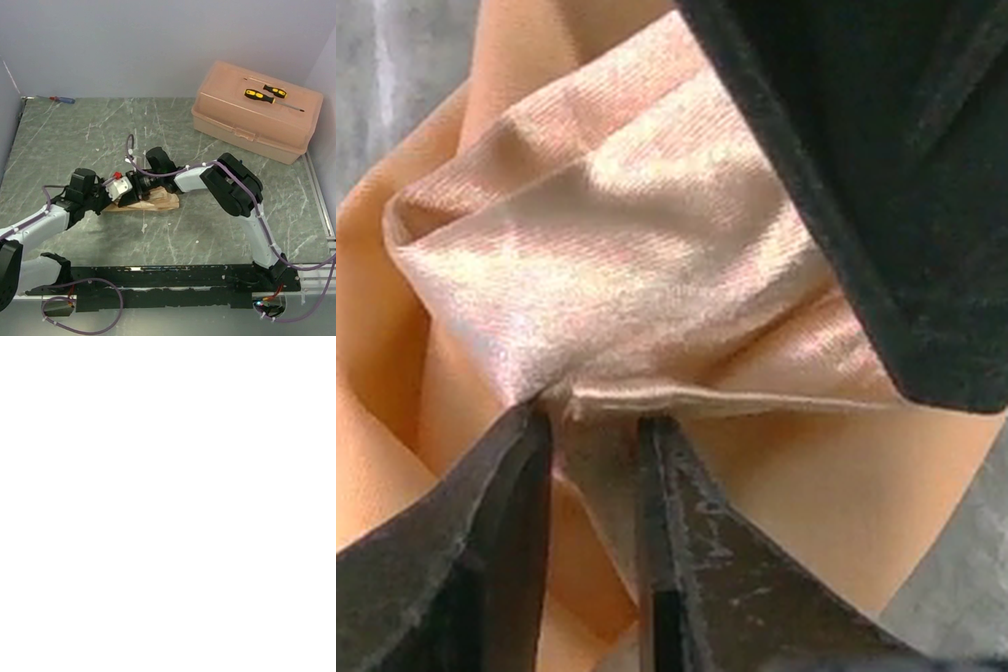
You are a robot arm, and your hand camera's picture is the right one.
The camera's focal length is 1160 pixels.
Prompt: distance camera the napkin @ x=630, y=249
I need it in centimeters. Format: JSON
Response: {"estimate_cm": 12.9}

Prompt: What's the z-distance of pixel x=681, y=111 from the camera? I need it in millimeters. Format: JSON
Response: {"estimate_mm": 127}

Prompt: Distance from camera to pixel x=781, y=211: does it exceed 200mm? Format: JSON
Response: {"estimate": false}

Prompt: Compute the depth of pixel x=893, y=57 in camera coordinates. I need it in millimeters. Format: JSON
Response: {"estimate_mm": 97}

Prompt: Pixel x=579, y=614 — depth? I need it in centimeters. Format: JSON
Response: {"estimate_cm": 14.9}

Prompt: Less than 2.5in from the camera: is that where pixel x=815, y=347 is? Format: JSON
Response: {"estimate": false}

